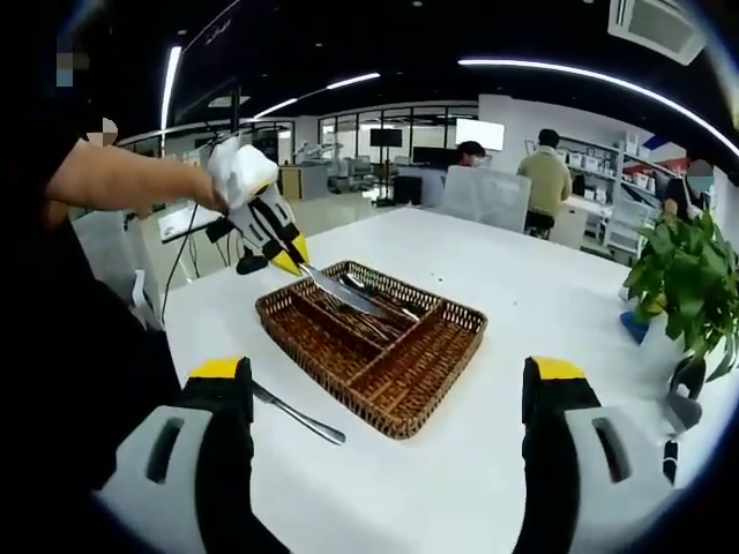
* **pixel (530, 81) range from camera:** 123in
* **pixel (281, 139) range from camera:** 218in
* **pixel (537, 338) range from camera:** 15in
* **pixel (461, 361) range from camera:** 12in
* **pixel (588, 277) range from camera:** 24in
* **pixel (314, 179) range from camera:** 204in
